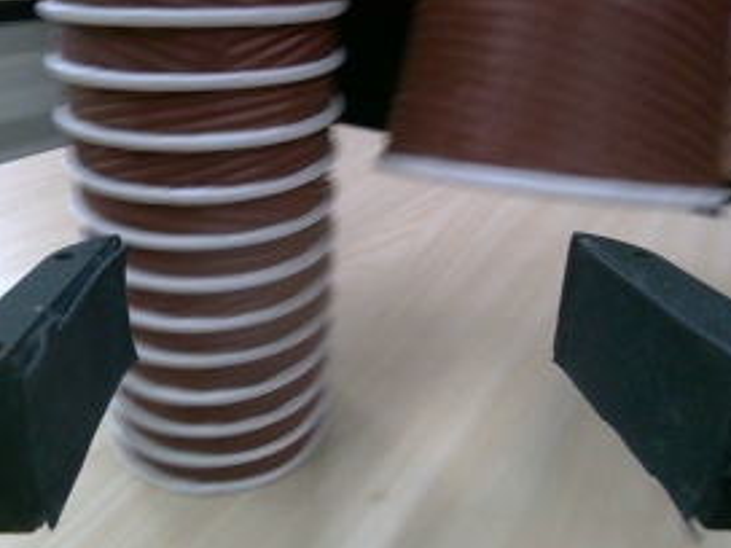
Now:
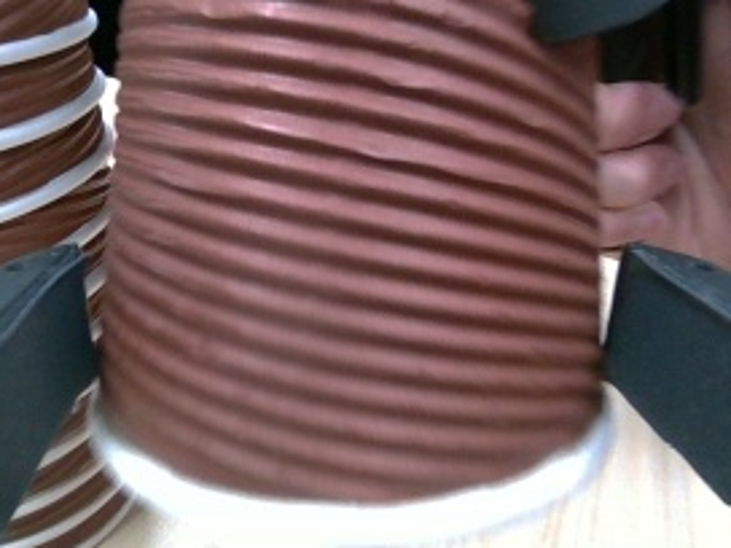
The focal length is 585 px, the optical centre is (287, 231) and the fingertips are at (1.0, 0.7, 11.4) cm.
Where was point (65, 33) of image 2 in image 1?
[326, 62]
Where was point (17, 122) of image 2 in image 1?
[291, 122]
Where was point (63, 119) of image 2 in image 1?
[314, 126]
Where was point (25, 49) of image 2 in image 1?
[305, 71]
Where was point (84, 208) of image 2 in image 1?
[318, 194]
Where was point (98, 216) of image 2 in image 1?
[324, 202]
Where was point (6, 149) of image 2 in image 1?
[282, 141]
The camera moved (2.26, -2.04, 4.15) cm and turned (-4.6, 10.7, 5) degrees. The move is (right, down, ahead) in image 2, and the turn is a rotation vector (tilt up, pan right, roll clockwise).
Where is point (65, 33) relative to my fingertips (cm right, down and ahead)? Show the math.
In image 1: (326, 62)
Lens distortion: small
Without the rotation = (326, 62) rotated by (4.6, -10.7, -5) degrees = (198, 10)
Parallax in x = 198 − 65 = 133 px
Pixels from centre = 198 − 287 = -89 px
Depth = (focal length × move right − pixels from centre × move ahead) / parallax = (585 × 2.26 − (-89) × 4.15) / 133 = (1322.1 − (-369.35)) / 133 = 1691.45 / 133 = 12.7 cm
Right of the camera = (x − centre x) × depth / focal length = (65 − 287) × 12.7 / 585 = -4.8 cm
Down from the camera = (y − centre y) × depth / focal length = (33 − 231) × 12.7 / 585 = -4.3 cm
Offset = (right, down, depth) − fingertips = (-4.8, -4.3, 12.7) − (1.0, 0.7, 11.4) = (-5.8, -5.0, 1.3) cm
Between the fingers? no
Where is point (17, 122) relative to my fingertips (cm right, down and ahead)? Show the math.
In image 1: (291, 122)
Lens distortion: small
Without the rotation = (291, 122) rotated by (4.6, -10.7, -5) degrees = (168, 75)
Parallax in x = 168 − 17 = 151 px
Pixels from centre = 168 − 287 = -119 px
Depth = (focal length × move right − pixels from centre × move ahead) / parallax = (585 × 2.26 − (-119) × 4.15) / 151 = (1322.1 − (-493.85)) / 151 = 1815.95 / 151 = 12.0 cm
Right of the camera = (x − centre x) × depth / focal length = (17 − 287) × 12.0 / 585 = -5.5 cm
Down from the camera = (y − centre y) × depth / focal length = (122 − 231) × 12.0 / 585 = -2.2 cm
Offset = (right, down, depth) − fingertips = (-5.5, -2.2, 12.0) − (1.0, 0.7, 11.4) = (-6.5, -2.9, 0.6) cm
Between the fingers? no
